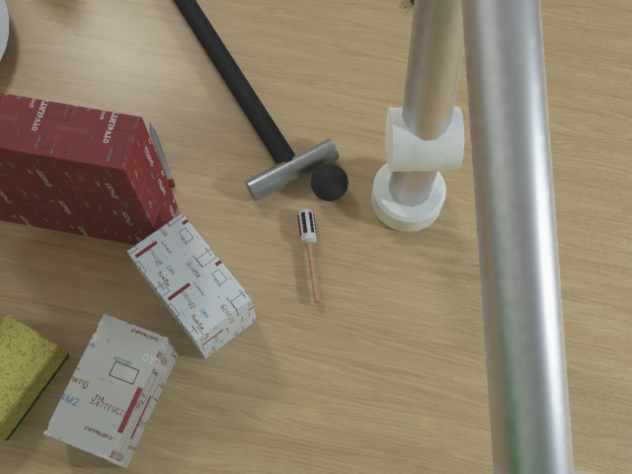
farther item, the hammer near [256, 114] vs the box near [194, 284]: The hammer.
range to the screwdriver near [309, 240]: 82.3 centimetres.
the pen near [161, 156] range from camera: 87.1 centimetres.
direct distance the hammer near [256, 114]–the screwdriver near [309, 240]: 16.8 centimetres.
the spot at pixel [587, 416] depth from viewpoint: 76.7 centimetres.
line length the box near [194, 284] to the pen near [161, 156]: 20.1 centimetres.
depth gap the spot at pixel [404, 221] vs the spot at pixel [548, 137]: 36.9 centimetres.
